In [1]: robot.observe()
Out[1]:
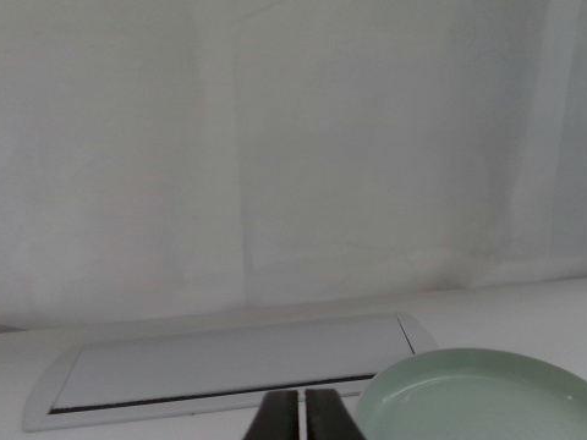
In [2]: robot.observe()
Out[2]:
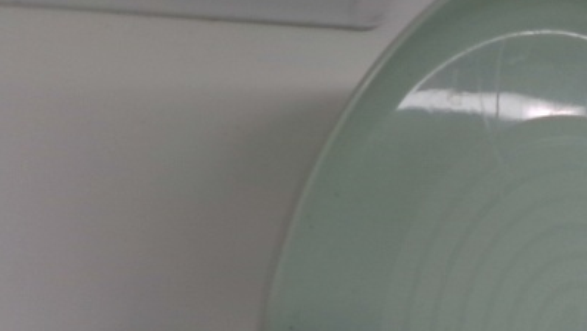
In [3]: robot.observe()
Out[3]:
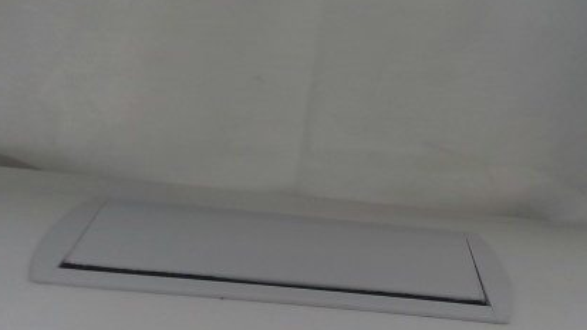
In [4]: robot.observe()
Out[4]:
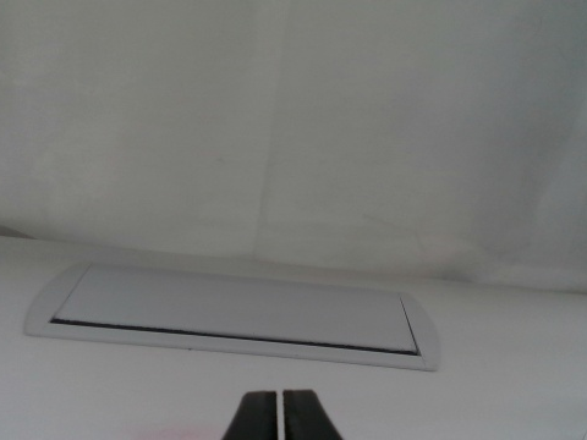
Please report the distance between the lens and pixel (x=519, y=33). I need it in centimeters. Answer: Looks like 49.0 cm.
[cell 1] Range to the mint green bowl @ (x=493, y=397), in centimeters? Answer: Close to 42.9 cm.
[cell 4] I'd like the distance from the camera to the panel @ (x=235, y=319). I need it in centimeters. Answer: I'd estimate 48.3 cm.
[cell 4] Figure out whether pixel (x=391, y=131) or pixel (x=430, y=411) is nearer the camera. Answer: Pixel (x=430, y=411), I think.
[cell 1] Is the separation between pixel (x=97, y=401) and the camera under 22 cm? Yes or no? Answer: No.
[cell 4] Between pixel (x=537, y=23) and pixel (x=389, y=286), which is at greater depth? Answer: Pixel (x=389, y=286) lies farther out.
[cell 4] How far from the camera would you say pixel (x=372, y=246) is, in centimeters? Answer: Looks like 58.7 cm.
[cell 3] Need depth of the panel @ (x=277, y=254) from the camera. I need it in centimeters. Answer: The panel @ (x=277, y=254) sits about 50.1 cm away.
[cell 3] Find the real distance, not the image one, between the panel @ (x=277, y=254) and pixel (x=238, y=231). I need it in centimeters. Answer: Close to 4.5 cm.
